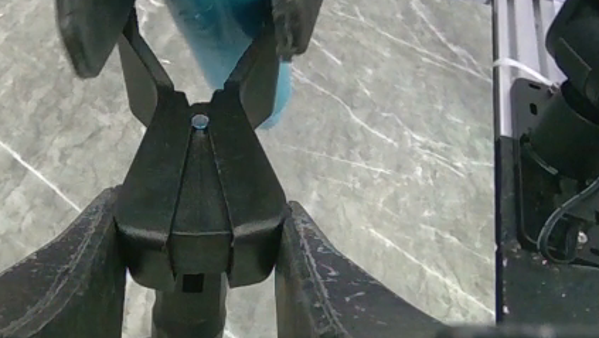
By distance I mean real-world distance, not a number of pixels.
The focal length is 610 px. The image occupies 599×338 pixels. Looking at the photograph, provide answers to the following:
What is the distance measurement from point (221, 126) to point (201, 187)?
1.9 centimetres

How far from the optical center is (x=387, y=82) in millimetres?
547

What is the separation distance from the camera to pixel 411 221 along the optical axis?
0.439m

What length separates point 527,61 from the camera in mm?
616

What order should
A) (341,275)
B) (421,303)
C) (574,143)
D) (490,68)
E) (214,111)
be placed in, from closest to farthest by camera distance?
(341,275) → (214,111) → (421,303) → (574,143) → (490,68)

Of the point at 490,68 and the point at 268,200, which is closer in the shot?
the point at 268,200

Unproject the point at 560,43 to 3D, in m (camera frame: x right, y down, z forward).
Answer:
(0.179, -0.088, 0.439)

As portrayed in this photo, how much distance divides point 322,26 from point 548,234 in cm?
27.8

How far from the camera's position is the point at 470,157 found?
500 millimetres

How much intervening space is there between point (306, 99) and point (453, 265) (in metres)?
0.177

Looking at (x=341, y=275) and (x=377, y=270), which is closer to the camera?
(x=341, y=275)

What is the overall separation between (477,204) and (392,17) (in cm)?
24.4

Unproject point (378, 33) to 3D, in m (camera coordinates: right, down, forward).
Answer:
(0.076, -0.133, 0.602)

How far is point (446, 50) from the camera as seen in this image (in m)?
0.605

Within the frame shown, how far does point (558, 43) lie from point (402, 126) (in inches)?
5.10

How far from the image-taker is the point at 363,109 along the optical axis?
51.5 cm

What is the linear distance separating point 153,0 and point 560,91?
35.5 centimetres

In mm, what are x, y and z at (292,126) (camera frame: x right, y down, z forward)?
(-7, -34, 481)

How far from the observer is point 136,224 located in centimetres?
12.3

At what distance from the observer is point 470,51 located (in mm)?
611

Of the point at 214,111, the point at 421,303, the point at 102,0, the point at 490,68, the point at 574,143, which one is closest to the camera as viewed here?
the point at 102,0

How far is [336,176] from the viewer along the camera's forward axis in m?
0.454

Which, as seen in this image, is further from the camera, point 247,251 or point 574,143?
point 574,143
